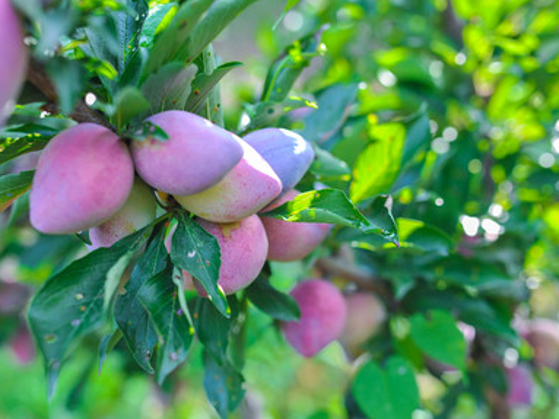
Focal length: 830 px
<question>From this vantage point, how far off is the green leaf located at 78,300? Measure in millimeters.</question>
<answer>346</answer>
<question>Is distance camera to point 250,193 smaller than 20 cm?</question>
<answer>no</answer>
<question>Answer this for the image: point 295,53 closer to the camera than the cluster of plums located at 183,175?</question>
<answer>no</answer>
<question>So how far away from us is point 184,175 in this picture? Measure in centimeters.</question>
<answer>33.4</answer>
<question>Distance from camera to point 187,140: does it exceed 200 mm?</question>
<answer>yes</answer>
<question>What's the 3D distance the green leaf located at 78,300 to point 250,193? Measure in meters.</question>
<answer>0.085</answer>
